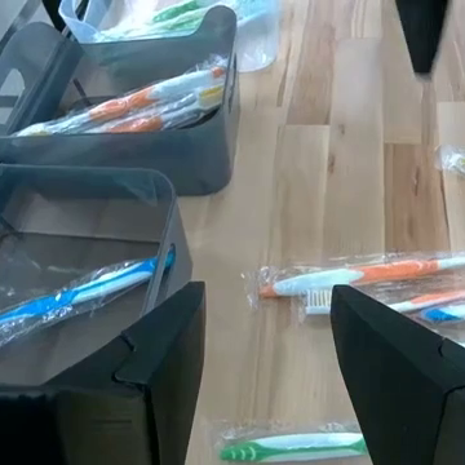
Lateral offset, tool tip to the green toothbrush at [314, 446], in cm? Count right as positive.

3.3

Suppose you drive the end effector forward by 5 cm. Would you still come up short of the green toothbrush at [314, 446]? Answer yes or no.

yes

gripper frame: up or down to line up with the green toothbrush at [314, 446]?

down

